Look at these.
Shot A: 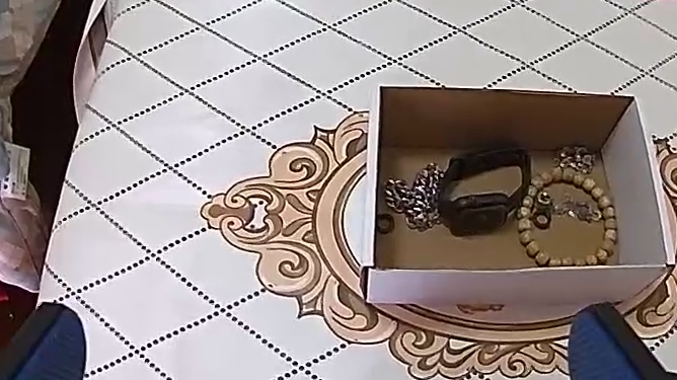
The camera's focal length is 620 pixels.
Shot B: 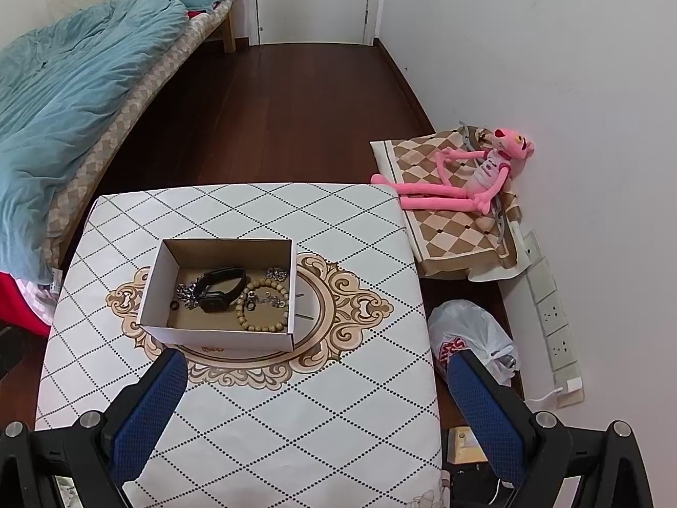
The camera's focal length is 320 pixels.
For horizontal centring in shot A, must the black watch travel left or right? left
